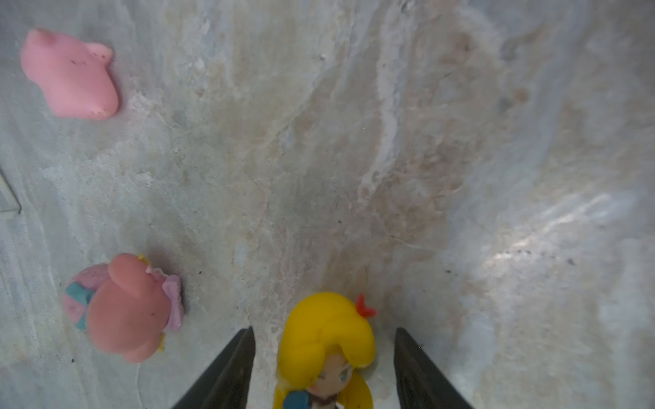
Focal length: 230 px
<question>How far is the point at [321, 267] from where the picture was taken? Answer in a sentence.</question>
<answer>It's about 10.7 centimetres away.</answer>
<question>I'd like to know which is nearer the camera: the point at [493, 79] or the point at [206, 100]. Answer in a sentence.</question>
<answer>It's the point at [493, 79].</answer>
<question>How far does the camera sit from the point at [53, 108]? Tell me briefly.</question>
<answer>Depth: 12.3 centimetres.</answer>
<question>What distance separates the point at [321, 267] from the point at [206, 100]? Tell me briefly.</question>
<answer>Roughly 9.7 centimetres.</answer>
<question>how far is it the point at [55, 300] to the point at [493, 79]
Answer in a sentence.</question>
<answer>That's roughly 35.6 centimetres.</answer>
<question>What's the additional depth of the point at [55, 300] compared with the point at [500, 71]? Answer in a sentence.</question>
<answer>The gap is 13.9 centimetres.</answer>
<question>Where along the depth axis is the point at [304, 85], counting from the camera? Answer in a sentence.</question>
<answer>I'd say 9.7 centimetres.</answer>
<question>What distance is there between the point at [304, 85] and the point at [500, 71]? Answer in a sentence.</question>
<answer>That's roughly 7.0 centimetres.</answer>
